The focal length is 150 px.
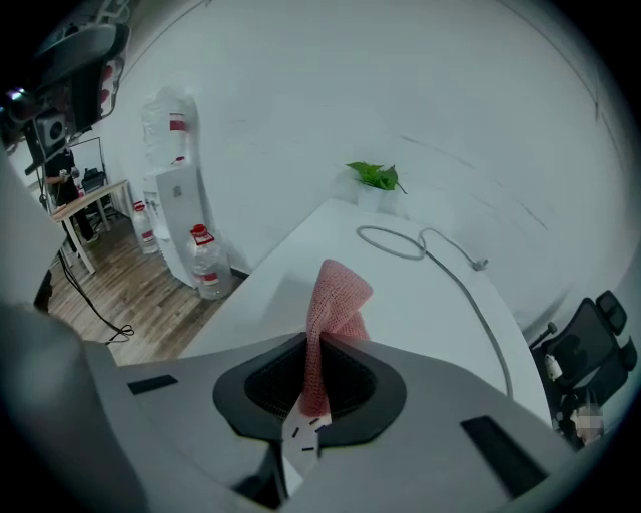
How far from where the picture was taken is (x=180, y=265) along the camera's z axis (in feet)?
2.76

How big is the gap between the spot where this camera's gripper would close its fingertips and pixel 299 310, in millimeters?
76

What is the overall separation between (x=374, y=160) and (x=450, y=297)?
1.783 feet

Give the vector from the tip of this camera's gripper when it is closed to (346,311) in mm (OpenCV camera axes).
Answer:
(28, -11, 8)

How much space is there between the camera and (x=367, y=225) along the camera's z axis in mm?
431

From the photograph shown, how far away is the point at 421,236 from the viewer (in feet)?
1.52

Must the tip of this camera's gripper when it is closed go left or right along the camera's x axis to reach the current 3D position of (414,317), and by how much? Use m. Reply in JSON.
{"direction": "right", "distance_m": 0.149}

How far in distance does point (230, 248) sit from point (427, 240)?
1.15 meters

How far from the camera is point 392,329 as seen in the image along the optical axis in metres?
0.18

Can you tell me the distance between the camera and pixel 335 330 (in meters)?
0.11

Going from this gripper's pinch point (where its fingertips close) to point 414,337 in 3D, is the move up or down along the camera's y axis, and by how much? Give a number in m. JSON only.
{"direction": "down", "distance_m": 0.053}

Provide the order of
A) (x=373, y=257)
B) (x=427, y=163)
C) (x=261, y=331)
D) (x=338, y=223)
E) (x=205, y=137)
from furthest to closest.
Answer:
(x=205, y=137) > (x=427, y=163) > (x=338, y=223) > (x=373, y=257) > (x=261, y=331)

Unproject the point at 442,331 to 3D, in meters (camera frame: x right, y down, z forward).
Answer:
(0.185, 0.111, 0.178)

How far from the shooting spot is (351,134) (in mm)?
490

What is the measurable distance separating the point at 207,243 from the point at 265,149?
0.60 meters

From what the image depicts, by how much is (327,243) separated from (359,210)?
0.31 meters

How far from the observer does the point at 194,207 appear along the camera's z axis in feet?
2.64

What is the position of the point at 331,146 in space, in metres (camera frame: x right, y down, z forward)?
(0.049, -0.450, 0.534)

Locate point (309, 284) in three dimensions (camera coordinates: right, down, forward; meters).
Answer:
(-0.013, 0.039, 0.219)

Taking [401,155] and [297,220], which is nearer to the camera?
[401,155]

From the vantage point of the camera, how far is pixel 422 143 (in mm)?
431

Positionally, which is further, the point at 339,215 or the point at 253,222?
the point at 253,222

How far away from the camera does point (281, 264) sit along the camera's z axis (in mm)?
242

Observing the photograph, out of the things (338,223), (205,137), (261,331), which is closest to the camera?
(261,331)

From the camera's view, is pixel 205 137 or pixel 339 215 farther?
pixel 205 137

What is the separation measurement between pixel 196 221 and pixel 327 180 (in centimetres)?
90.2

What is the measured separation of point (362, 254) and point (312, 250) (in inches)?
4.08
